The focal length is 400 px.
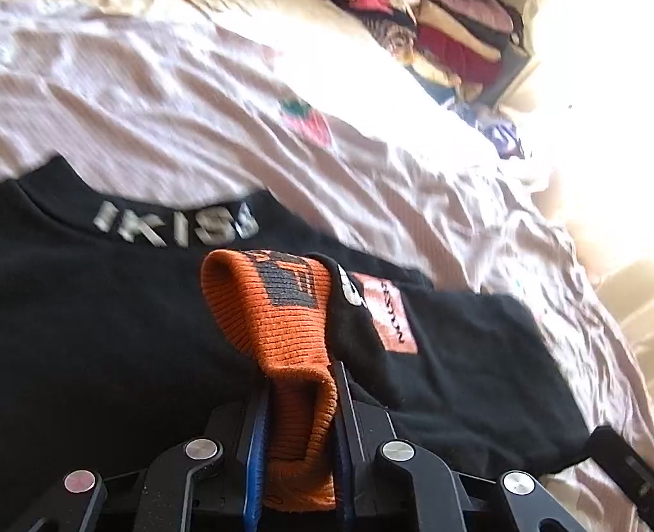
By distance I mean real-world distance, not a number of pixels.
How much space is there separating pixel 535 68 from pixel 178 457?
2.057 metres

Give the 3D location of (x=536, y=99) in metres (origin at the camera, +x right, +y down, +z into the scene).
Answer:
(0.987, -0.776, 1.539)

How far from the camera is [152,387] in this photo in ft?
0.471

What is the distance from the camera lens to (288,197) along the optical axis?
0.283m

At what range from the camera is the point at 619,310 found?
4.353 ft

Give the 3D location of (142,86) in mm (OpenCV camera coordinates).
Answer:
(-150, -151, 277)

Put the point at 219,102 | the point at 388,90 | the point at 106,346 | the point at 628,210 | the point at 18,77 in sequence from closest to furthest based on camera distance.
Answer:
the point at 106,346
the point at 18,77
the point at 219,102
the point at 388,90
the point at 628,210

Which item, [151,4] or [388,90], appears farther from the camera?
[388,90]

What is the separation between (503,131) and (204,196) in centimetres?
155.1

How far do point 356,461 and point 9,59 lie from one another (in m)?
0.370

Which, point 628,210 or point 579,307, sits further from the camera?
point 628,210

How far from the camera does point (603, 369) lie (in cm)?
41.1

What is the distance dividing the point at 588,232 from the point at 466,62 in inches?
37.13

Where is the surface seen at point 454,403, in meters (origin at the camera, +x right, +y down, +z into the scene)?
(0.062, 0.065, 0.175)

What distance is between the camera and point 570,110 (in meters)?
1.568

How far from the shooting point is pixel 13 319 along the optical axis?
125 mm

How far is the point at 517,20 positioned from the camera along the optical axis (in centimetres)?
163.8

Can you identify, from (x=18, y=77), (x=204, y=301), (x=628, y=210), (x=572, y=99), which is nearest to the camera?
(x=204, y=301)

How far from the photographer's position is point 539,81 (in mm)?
1528

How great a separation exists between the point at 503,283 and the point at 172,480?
362 millimetres

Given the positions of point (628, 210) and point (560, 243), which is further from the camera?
point (628, 210)

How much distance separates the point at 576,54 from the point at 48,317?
6.886ft

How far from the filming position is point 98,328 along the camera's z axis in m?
0.145
